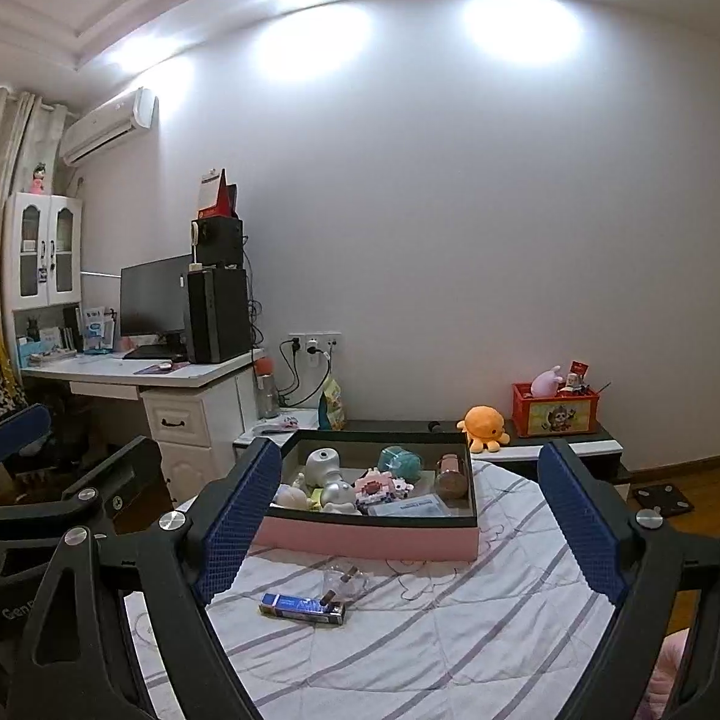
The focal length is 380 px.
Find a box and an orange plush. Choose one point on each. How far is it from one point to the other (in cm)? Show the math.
Box: at (562, 415), depth ≈ 136.2 cm
Orange plush: at (481, 426), depth ≈ 131.7 cm
Difference across the image ≈ 33.8 cm
Depth difference = 136.2 - 131.7 = 4.5 cm
Straight-line distance = sqrt(difference across the image^2 + depth difference^2) = sqrt(33.8^2 + 4.5^2) = 34.1 cm
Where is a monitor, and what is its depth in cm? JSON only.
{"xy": [151, 293], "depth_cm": 151.3}
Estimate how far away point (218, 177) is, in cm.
131.9
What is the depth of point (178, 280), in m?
1.485
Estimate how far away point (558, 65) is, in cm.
132.8
